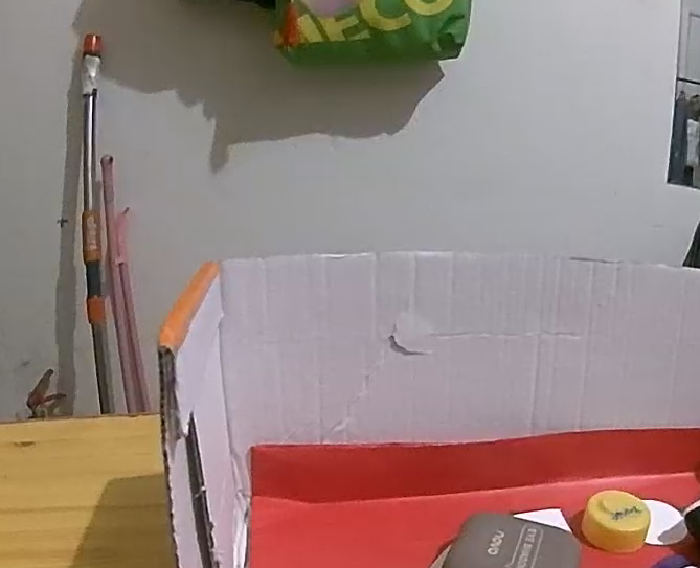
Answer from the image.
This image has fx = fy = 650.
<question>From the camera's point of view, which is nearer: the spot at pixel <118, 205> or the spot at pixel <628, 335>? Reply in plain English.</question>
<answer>The spot at pixel <628, 335> is closer.</answer>
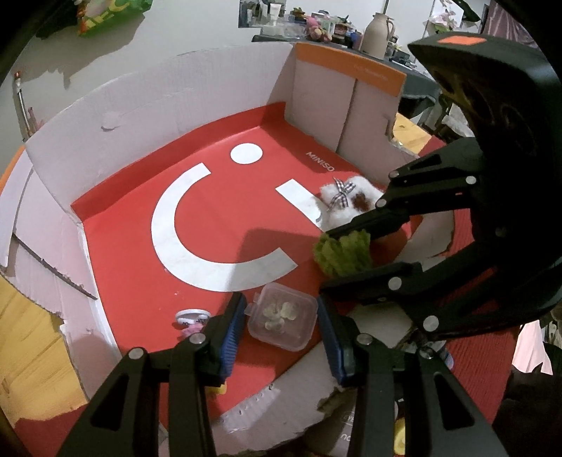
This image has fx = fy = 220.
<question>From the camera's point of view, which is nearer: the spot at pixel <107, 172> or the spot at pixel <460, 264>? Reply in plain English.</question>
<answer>The spot at pixel <460, 264> is closer.</answer>
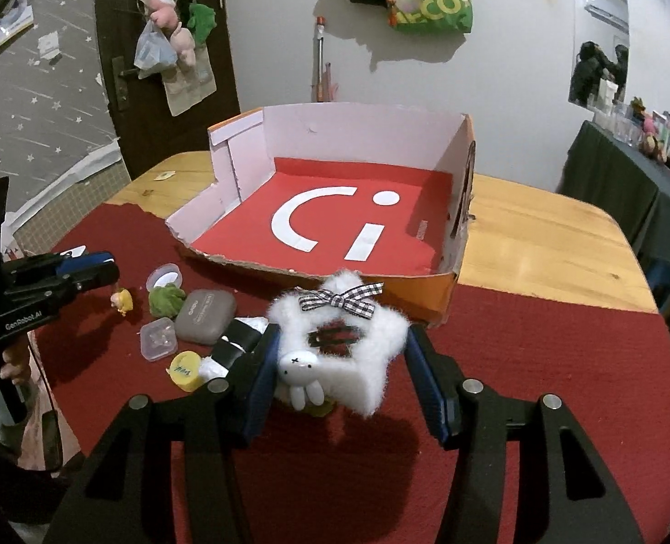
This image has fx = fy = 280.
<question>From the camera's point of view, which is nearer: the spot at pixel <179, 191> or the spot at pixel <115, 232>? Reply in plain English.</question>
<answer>The spot at pixel <115, 232> is closer.</answer>
